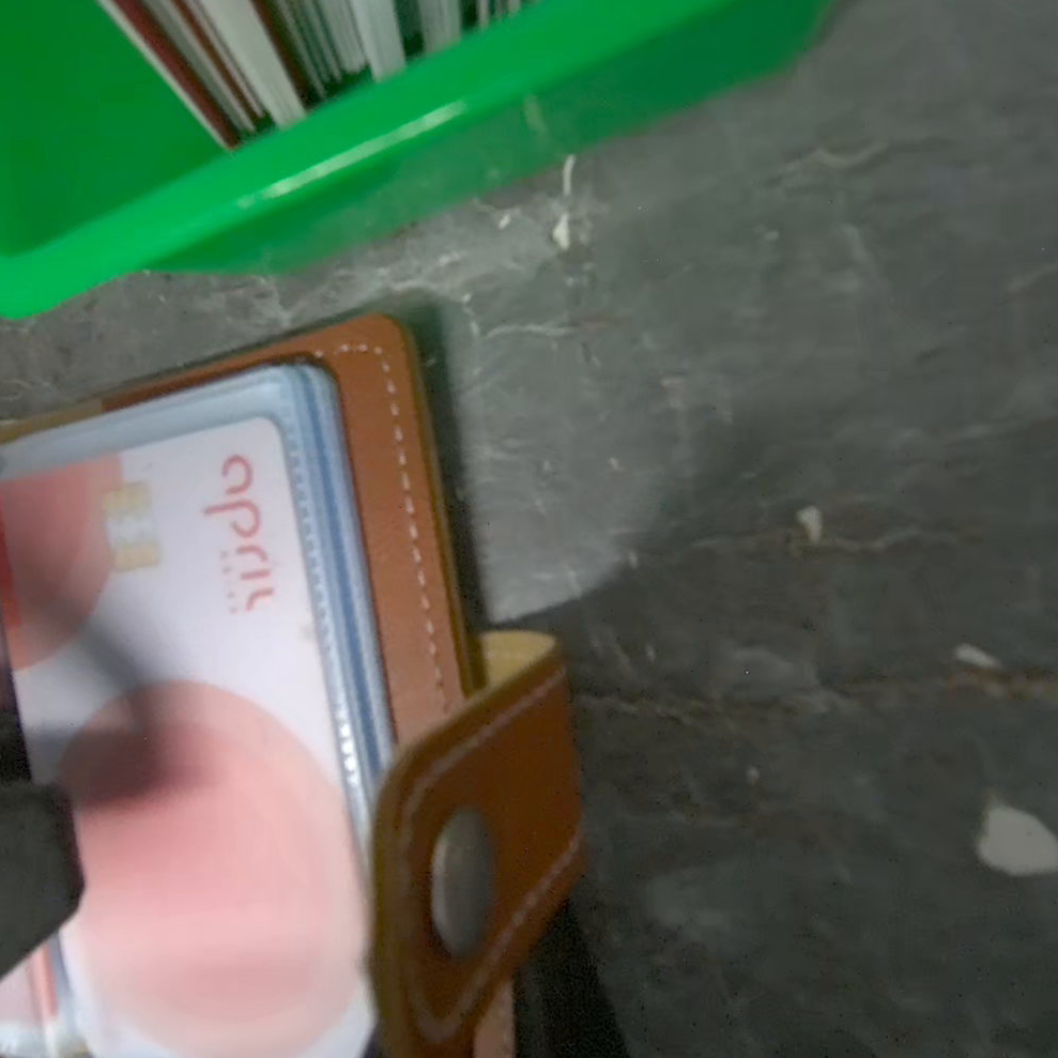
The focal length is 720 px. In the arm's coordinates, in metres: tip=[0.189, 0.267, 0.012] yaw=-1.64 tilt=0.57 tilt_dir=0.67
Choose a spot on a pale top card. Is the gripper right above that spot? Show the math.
Pale top card: pixel (205, 830)
Where the gripper would land: (506, 865)
Offset right in the image ≈ -0.041 m
Offset up in the image ≈ 0.002 m
Image right, in the arm's axes = (cos(yaw), sin(yaw)) = (cos(-1.64), sin(-1.64)) = (-0.069, -0.998)
Image up, in the arm's axes = (-sin(yaw), cos(yaw)) = (0.998, -0.069)
Move = offset right × image right + offset up × image up = -0.041 × (-0.069, -0.998) + 0.002 × (0.998, -0.069) = (0.005, 0.041) m
New position = tip + move = (0.189, 0.267) + (0.005, 0.041) = (0.194, 0.308) m
Distance to move = √(0.005² + 0.041²) = 0.041 m
Lined up (within 0.02 m)? 0.041 ≥ 0.02, so no
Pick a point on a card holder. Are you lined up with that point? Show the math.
Card holder: pixel (403, 483)
Where the gripper would land: (506, 865)
Offset right in the image ≈ -0.012 m
Offset up in the image ≈ 0.049 m
Image right, in the arm's axes = (cos(yaw), sin(yaw)) = (cos(-1.64), sin(-1.64)) = (-0.069, -0.998)
Image up, in the arm's axes = (-sin(yaw), cos(yaw)) = (0.998, -0.069)
Move = offset right × image right + offset up × image up = -0.012 × (-0.069, -0.998) + 0.049 × (0.998, -0.069) = (0.050, 0.009) m
New position = tip + move = (0.189, 0.267) + (0.050, 0.009) = (0.239, 0.276) m
Distance to move = √(0.050² + 0.009²) = 0.051 m
Lined up (within 0.02 m)? 0.051 ≥ 0.02, so no
